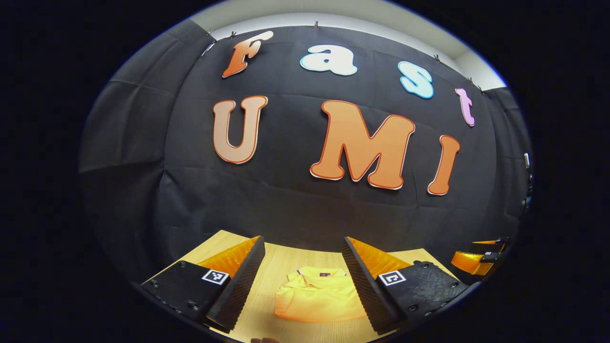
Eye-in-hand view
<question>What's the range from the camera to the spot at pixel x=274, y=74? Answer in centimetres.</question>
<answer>48.0 centimetres.</answer>
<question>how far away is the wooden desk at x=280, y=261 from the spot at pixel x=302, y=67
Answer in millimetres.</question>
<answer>Close to 877 millimetres.</answer>
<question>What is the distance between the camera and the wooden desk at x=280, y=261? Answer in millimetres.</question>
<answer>502 millimetres from the camera.</answer>
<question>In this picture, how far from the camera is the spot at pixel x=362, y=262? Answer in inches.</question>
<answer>Roughly 3.5 inches.</answer>
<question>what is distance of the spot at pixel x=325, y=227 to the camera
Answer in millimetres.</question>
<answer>Estimated at 588 millimetres.</answer>
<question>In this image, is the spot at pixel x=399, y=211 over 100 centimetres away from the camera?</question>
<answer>No</answer>
